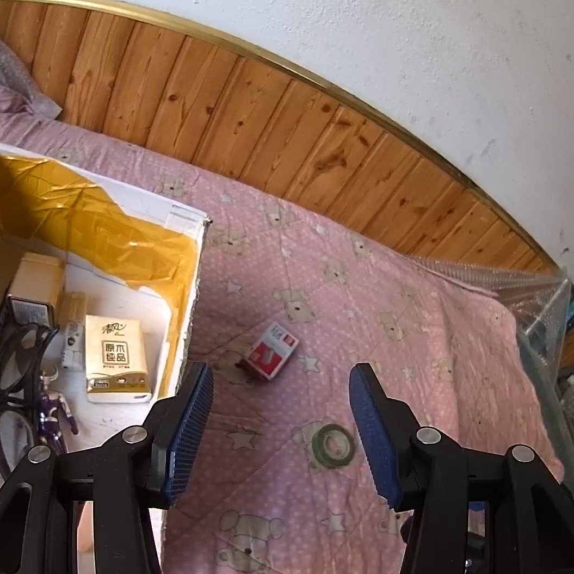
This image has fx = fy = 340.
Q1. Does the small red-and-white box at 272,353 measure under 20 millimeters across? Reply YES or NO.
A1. NO

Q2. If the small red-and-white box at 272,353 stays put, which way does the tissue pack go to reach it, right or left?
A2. Right

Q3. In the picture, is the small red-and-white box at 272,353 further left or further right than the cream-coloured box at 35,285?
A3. Right

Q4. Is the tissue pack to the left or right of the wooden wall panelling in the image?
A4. Left

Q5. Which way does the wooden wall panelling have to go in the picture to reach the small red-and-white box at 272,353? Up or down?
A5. Down

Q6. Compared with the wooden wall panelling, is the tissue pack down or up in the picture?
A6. Down

